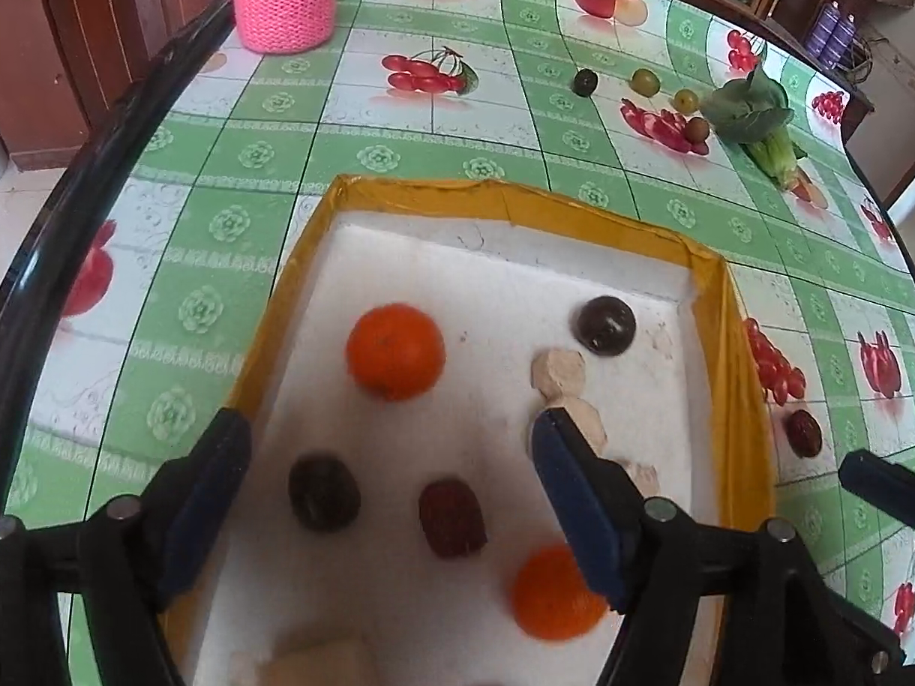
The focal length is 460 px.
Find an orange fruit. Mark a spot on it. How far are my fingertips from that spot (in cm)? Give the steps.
Where the fingertips would meet: pixel (388, 412), depth ≈ 13.1 cm
Orange fruit: pixel (394, 345), depth ≈ 15.8 cm
Ahead = object depth - fingertip depth = 15.8 - 13.1 = 2.7 cm
Right of the fingertips ≈ 0.2 cm
Down from the fingertips ≈ -1.6 cm
Distance = sqrt(ahead^2 + right^2 + down^2) = sqrt(2.7^2 + 0.2^2 + (-1.6)^2) = 3.1 cm
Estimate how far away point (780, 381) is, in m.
0.190
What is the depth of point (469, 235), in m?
0.204
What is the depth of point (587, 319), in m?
0.183
